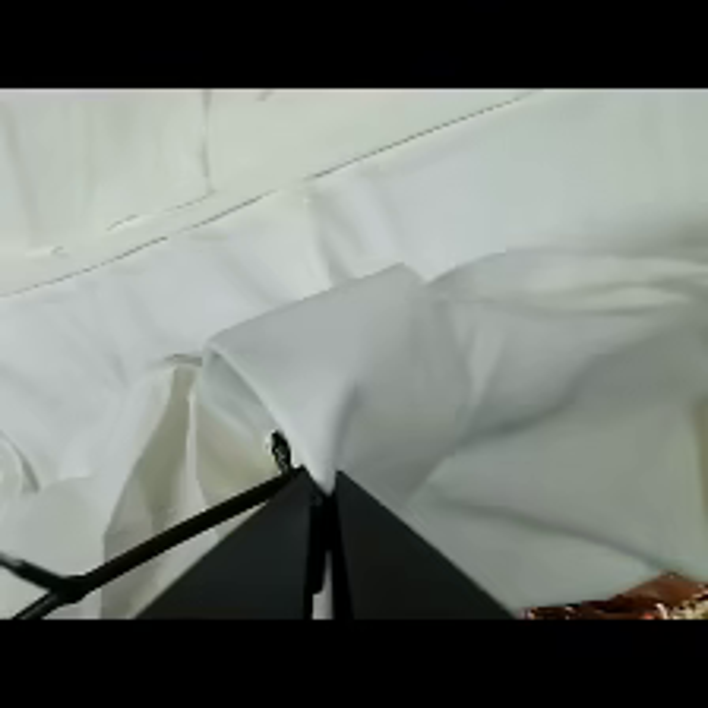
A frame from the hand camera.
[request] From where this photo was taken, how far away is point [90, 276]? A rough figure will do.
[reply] approximately 444 millimetres
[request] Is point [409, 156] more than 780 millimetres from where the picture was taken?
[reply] no
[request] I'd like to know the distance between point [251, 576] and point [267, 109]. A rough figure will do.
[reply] approximately 319 millimetres
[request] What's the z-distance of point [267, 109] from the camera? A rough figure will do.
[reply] approximately 393 millimetres
